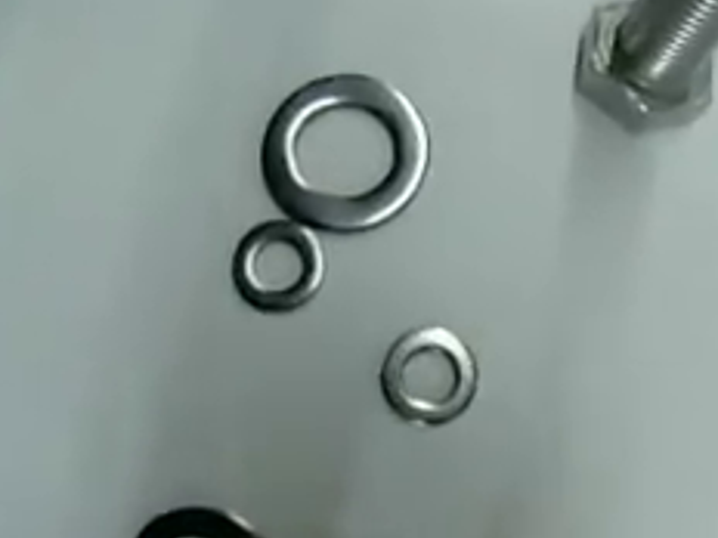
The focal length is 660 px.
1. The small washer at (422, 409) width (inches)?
Something like 0.8 inches.
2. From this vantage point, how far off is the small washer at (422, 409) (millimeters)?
That's 132 millimeters.
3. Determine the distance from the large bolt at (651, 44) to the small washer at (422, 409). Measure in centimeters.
It comes to 8.8 centimeters.
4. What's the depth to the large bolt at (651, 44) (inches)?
Roughly 4.5 inches.
